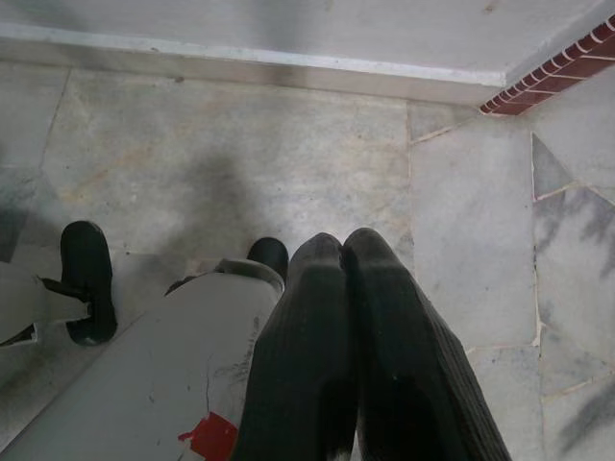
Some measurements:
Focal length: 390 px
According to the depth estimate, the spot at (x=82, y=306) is 22.6 inches from the camera.
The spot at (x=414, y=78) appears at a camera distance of 22.2 inches.
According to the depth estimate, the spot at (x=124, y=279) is 24.6 inches from the camera.
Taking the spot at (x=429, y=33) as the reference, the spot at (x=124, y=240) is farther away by 6.4 inches.
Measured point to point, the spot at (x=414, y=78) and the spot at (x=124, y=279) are 21.4 inches apart.
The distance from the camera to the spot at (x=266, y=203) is 24.9 inches.
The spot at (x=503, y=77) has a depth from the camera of 22.0 inches.
